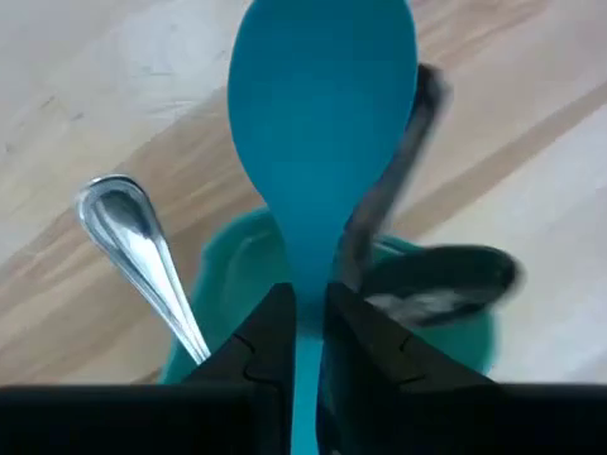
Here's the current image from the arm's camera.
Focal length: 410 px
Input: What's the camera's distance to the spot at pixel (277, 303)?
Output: It's roughly 0.089 m from the lens.
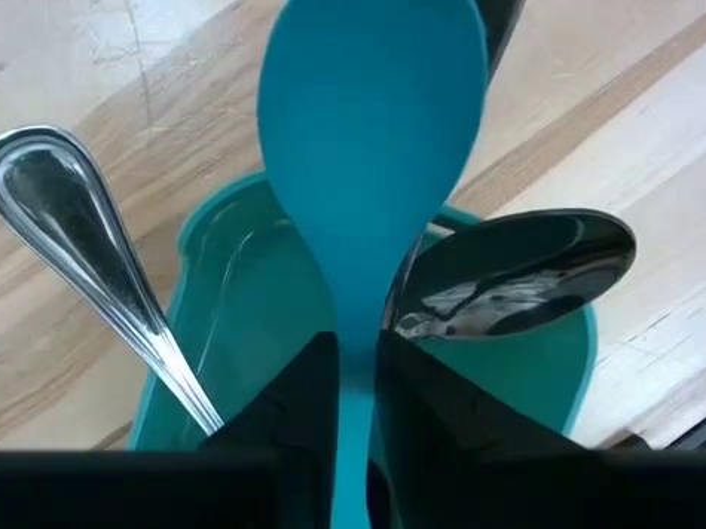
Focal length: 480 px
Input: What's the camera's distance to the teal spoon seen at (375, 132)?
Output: It's roughly 0.089 m from the lens.
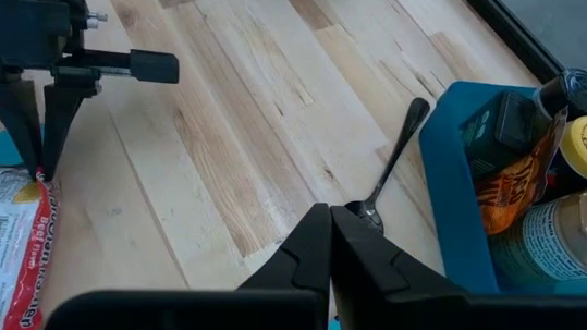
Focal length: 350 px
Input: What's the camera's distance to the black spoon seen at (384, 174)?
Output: It's roughly 0.329 m from the lens.
